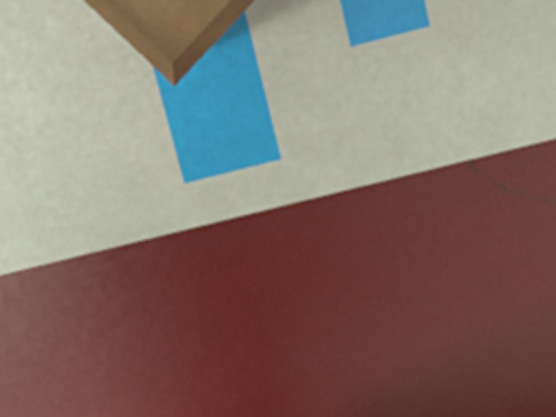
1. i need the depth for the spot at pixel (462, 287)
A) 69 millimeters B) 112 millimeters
B
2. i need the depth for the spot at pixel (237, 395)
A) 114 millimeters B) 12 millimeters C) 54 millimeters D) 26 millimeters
A
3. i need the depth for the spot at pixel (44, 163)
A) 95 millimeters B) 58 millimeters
A
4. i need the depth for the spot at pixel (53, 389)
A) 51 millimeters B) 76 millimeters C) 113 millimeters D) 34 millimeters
C
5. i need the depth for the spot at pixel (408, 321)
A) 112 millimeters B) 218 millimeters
A
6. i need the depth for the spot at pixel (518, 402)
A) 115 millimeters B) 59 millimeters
A
